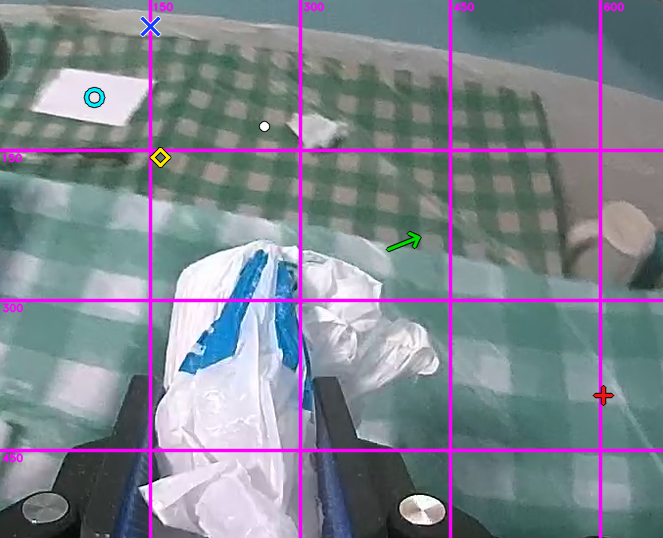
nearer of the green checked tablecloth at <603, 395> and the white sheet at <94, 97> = the green checked tablecloth
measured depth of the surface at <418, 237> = 804 millimetres
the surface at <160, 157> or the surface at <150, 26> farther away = the surface at <150, 26>
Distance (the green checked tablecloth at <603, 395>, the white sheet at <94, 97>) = 884 millimetres
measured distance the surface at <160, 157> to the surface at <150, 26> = 333 millimetres
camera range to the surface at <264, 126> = 889 millimetres
